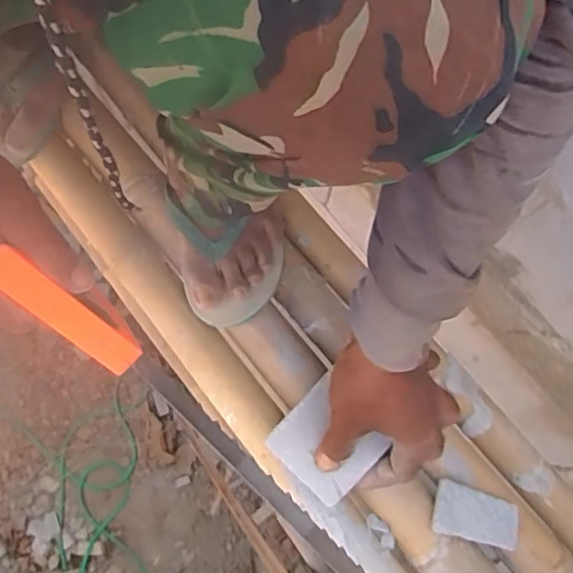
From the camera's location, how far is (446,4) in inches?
7.10

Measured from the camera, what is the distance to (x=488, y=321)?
0.89m

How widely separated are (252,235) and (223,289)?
0.06m

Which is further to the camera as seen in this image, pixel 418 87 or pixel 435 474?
pixel 435 474

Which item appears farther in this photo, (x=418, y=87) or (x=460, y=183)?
(x=460, y=183)

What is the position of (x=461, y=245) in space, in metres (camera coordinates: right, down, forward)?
(0.108, -0.027, 0.373)

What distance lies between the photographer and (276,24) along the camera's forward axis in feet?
0.61

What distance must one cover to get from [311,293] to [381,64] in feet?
1.52

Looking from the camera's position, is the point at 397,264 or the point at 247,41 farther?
the point at 397,264

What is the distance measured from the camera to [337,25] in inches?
7.02

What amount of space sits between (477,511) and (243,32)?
530mm

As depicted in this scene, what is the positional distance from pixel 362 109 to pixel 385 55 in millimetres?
24

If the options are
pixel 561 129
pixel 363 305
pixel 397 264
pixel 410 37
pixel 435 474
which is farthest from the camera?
pixel 435 474

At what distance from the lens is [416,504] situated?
602mm

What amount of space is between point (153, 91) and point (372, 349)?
243mm

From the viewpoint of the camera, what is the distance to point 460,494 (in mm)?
593

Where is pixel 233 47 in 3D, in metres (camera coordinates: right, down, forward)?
(-0.019, -0.086, 0.204)

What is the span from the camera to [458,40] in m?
0.19

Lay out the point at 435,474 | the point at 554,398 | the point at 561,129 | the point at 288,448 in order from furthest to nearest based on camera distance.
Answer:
the point at 554,398 > the point at 435,474 > the point at 288,448 > the point at 561,129

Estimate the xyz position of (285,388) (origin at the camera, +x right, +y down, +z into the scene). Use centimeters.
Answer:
(-0.2, 10.4, 62.5)

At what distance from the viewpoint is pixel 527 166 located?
33.4 cm

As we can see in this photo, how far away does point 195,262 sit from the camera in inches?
23.93

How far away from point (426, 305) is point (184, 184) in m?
0.30
